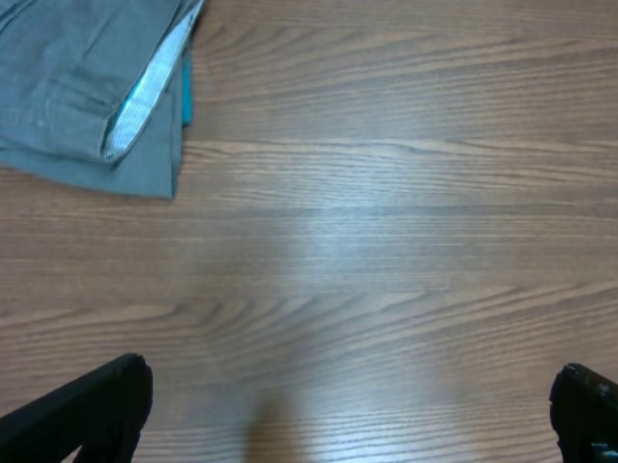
The grey shorts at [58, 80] are the target. How far do I shift sideways and vertically to align? Measure in cm. No need to be exact.

left: 23 / up: 3

How far should the end effector advance along its axis to be level with the grey shorts? Measure in cm. No need to be exact. Number only.

28

